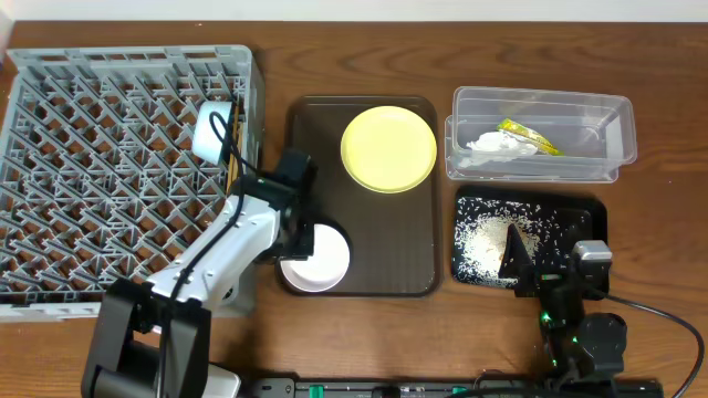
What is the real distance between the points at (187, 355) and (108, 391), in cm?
8.5
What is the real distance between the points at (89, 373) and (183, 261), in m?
0.124
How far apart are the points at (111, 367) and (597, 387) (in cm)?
56.7
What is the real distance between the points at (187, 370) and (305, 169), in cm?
34.5
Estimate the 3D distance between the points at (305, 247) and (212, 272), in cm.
30.0
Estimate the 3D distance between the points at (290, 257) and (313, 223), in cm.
6.3
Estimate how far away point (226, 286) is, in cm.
52.4
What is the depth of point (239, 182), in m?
0.615
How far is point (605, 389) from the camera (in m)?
0.637
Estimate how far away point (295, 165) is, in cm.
69.1
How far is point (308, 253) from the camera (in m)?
0.778
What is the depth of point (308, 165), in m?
0.714
